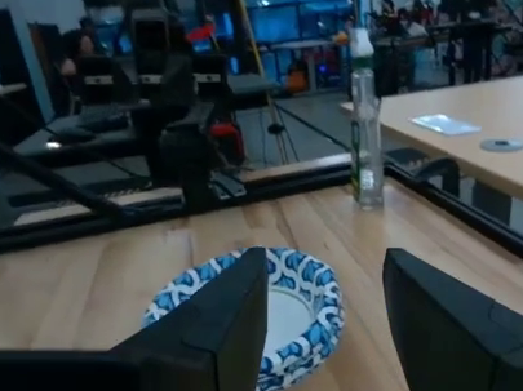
axial distance tip to the bowl at pixel column 296, row 359: 0.16 meters
TCP correction for the bowl at pixel column 296, row 359: 0.00 meters left, 0.18 meters down
